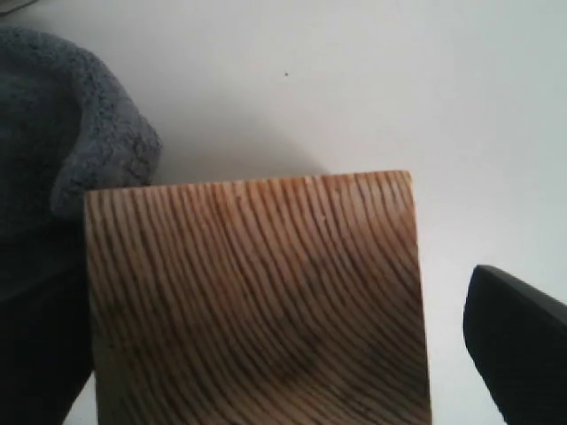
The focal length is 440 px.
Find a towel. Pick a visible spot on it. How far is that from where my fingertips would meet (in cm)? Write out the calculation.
Where the fingertips would meet: at (288, 318), depth ≈ 12.0 cm
Towel: at (61, 133), depth ≈ 14.9 cm
Ahead = object depth − fingertip depth = 14.9 − 12.0 = 2.9 cm
Right of the fingertips ≈ -7.7 cm
Down from the fingertips ≈ -5.5 cm
Distance = √(ahead² + right² + down²) = √(2.9² + (-7.7)² + (-5.5)²) = 9.9 cm
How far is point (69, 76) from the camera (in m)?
0.13
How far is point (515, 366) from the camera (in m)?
0.10
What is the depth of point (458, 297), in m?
0.20
